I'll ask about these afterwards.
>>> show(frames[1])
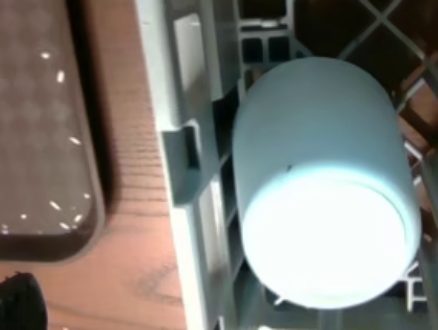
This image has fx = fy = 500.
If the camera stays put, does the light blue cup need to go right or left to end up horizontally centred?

left

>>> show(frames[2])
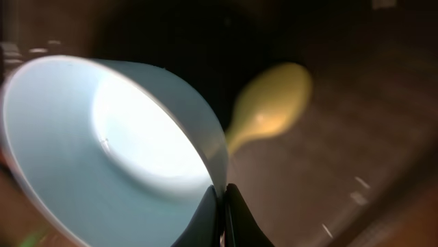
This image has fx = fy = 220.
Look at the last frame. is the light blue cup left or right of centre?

left

